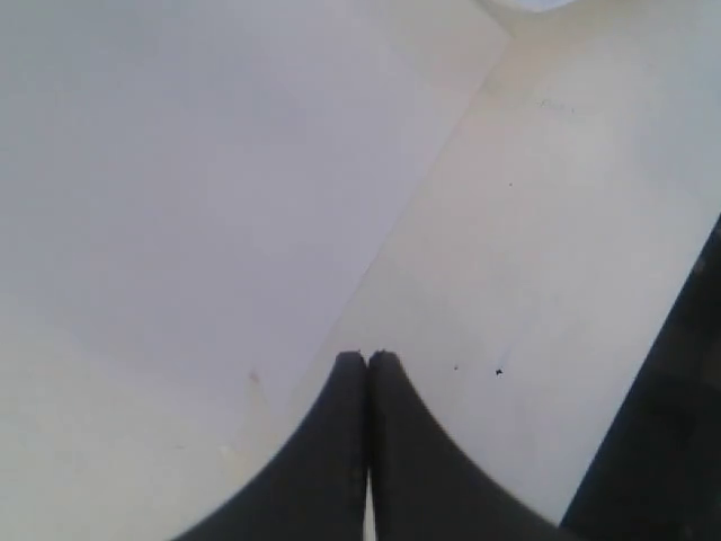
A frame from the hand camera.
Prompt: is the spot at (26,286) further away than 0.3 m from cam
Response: No

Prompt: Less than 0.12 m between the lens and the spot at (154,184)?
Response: No

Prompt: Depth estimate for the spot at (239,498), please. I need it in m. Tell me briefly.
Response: It's about 0.067 m away.

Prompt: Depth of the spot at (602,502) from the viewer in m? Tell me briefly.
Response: About 0.278 m.

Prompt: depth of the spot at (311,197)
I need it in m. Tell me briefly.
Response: I'd estimate 0.212 m.

